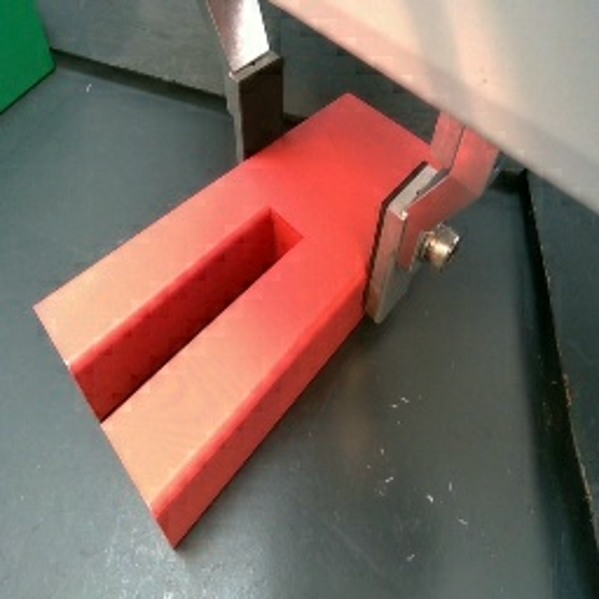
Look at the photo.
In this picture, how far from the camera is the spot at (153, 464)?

9.3 cm.

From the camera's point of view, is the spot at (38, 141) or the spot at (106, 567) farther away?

The spot at (38, 141).

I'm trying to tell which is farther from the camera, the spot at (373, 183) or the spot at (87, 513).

The spot at (373, 183).

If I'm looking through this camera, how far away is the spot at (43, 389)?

12.0 cm.

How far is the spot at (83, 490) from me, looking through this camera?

10.6 cm.

